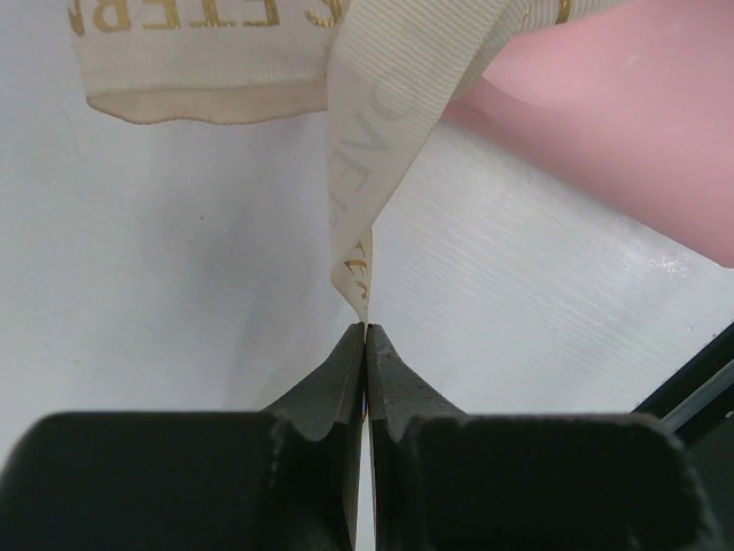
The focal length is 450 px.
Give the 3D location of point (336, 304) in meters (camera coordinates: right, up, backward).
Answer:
(-0.013, -0.008, -0.175)

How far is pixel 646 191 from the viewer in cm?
11.8

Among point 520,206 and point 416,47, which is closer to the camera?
point 416,47

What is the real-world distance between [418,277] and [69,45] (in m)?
0.133

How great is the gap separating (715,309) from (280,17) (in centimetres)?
19.1

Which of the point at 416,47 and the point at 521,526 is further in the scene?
the point at 416,47

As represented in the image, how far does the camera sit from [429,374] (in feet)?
0.625

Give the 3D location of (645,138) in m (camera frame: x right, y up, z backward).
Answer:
(0.065, 0.034, -0.105)

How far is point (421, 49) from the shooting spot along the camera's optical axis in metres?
0.079

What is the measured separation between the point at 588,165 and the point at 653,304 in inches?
3.66

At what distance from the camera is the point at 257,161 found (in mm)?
149

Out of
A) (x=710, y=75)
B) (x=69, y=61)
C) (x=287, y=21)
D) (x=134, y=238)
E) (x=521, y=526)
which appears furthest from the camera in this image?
(x=134, y=238)

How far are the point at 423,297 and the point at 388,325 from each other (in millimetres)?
18

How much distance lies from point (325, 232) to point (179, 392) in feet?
0.324

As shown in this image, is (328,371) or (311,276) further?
(311,276)

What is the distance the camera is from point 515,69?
0.290 ft

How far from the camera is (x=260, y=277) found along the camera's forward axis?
169mm

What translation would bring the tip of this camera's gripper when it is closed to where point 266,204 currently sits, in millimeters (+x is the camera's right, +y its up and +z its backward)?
(-34, 44, -7)

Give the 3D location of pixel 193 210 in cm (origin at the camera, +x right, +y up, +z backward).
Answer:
(-6.2, 2.5, -15.7)

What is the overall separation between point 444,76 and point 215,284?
0.395 ft

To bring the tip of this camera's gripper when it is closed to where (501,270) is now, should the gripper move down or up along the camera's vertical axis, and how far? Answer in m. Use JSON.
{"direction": "up", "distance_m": 0.022}

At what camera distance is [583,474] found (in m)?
0.030

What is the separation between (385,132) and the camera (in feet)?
0.293

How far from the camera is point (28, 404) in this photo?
0.647 feet

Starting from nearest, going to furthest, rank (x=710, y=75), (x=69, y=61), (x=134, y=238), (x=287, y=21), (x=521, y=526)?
1. (x=521, y=526)
2. (x=287, y=21)
3. (x=710, y=75)
4. (x=69, y=61)
5. (x=134, y=238)

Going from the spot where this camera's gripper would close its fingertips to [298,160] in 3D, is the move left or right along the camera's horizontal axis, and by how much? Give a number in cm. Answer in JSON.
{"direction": "left", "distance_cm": 2.2}

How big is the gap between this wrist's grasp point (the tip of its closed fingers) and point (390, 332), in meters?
0.033
